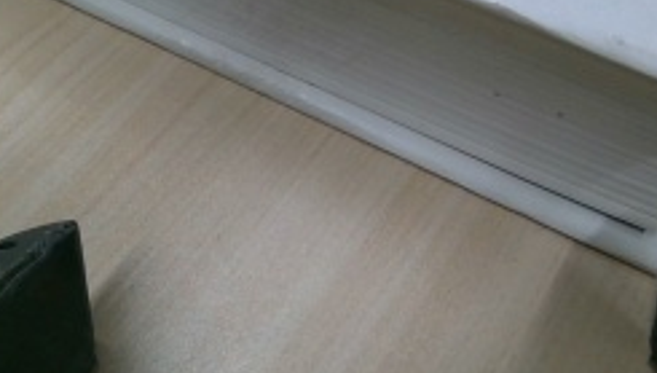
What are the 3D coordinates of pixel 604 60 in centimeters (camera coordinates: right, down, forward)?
(3.6, -1.7, 7.8)

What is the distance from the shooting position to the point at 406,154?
0.380 ft

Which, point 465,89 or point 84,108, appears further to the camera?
point 84,108

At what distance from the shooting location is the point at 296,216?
110 millimetres

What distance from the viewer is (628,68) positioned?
7.7 cm

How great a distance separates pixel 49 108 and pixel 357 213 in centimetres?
6.8

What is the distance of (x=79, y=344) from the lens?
0.266 ft

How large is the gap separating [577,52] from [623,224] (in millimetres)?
42

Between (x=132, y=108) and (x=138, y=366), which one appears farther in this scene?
(x=132, y=108)

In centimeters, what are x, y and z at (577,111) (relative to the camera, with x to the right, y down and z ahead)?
(3.9, -1.2, 9.2)

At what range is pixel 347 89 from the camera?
0.117 m

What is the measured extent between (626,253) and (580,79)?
0.038 m

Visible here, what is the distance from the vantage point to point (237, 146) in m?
0.117

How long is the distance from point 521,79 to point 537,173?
0.075 feet

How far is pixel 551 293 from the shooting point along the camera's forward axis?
104mm

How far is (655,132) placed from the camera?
0.287 feet

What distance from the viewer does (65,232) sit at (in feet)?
0.257

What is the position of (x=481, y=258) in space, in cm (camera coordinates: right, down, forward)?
(2.8, 1.3, 10.7)

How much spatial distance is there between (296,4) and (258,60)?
0.022 meters
